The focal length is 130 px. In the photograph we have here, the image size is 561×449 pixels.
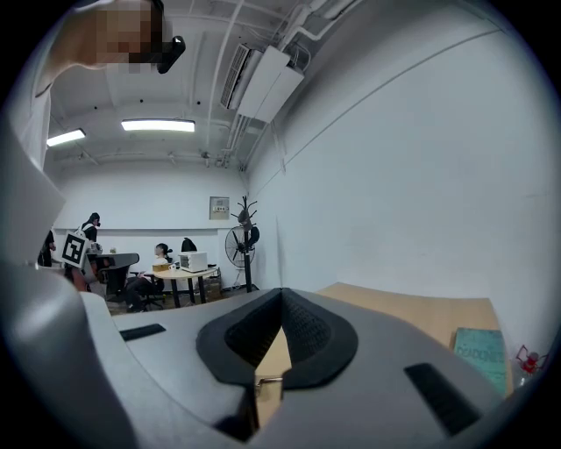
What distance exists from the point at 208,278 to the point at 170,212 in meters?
1.731

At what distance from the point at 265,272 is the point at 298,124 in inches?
97.18

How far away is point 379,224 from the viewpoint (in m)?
0.729

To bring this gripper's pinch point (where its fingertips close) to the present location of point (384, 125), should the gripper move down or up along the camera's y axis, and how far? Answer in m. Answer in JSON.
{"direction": "up", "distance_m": 0.703}

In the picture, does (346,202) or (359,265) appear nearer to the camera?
(359,265)

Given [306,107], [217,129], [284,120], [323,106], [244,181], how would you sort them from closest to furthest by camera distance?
1. [323,106]
2. [306,107]
3. [284,120]
4. [217,129]
5. [244,181]

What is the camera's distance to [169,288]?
236.0 cm

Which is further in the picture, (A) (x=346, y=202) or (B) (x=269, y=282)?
(B) (x=269, y=282)

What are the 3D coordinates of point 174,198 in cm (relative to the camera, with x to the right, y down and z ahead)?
(-247.4, -56.6, 257.3)

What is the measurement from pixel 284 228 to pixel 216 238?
2004mm

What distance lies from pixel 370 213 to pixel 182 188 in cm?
357.8

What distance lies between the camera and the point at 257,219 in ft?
9.006

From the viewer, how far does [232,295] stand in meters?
2.532

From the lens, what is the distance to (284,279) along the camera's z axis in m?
1.776

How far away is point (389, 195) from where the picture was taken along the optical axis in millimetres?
667

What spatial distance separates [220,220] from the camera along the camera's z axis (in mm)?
3034

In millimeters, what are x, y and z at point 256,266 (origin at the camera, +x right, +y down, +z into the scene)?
(-549, 967, 2842)

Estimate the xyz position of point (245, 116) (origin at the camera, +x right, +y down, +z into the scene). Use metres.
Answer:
(-0.563, -1.712, 1.743)

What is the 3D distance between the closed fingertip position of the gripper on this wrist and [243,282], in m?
3.419

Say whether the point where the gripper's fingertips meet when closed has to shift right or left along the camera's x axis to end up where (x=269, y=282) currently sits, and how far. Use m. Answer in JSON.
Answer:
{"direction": "left", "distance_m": 0.197}

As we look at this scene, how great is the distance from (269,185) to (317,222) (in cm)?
128.6

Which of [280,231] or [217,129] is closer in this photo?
[280,231]

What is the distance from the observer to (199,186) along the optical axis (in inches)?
113.37

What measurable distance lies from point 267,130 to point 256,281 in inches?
125.66

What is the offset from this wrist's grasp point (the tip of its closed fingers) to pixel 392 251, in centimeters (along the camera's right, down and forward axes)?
(68.0, 11.9, 54.5)

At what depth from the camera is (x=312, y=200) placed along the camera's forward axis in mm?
1298

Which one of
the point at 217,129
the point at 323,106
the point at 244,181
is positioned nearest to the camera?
the point at 323,106
